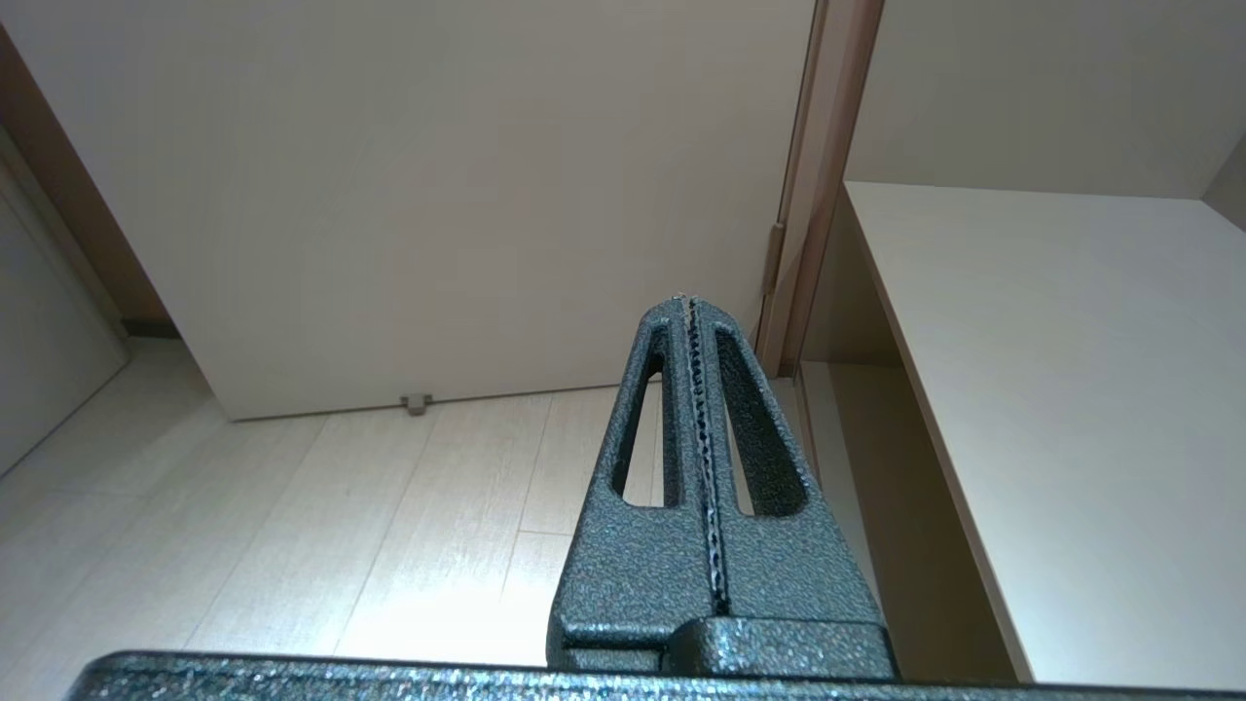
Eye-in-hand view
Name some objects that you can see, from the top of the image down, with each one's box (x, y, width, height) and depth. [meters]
- white door: [0, 0, 814, 418], 0.792 m
- white door: [0, 165, 126, 309], 0.996 m

